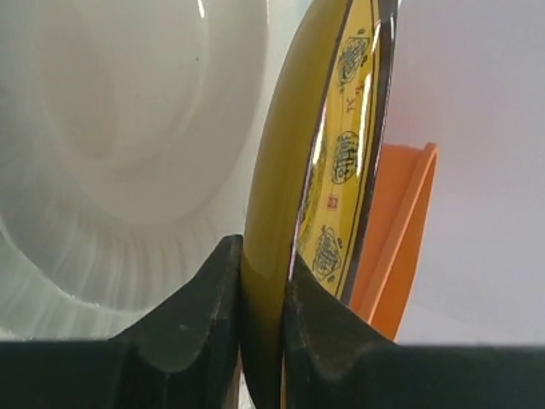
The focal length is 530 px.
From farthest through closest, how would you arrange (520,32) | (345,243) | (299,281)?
(520,32) → (345,243) → (299,281)

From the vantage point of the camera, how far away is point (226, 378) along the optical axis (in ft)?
0.298

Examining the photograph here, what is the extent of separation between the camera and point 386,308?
806 mm

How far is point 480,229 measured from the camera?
75.5cm

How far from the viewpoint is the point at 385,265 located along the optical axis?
0.446 metres

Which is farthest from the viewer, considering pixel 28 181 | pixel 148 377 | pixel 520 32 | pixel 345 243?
pixel 520 32

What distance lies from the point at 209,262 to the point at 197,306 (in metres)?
0.027

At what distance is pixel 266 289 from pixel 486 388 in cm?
7.8

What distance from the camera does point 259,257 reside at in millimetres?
110

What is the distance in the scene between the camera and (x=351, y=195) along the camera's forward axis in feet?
0.733

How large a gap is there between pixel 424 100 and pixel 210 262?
1.659 feet

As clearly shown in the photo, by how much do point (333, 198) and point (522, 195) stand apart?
514 mm

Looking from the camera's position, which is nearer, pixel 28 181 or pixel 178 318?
pixel 178 318

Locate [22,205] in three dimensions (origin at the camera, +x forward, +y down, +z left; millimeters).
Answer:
(134, 0, 65)

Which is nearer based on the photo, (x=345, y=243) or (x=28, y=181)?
(x=28, y=181)

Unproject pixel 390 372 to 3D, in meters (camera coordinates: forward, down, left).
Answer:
(0.034, 0.011, -0.008)

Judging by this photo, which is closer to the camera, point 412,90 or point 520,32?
point 520,32

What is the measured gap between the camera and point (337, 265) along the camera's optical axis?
224 millimetres

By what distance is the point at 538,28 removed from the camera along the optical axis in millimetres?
435

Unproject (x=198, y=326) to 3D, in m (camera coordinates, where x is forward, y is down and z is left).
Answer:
(0.083, 0.019, 0.012)

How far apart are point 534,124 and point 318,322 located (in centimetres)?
52.6

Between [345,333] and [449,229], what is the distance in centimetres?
75.9

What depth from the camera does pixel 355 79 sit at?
20.1 cm
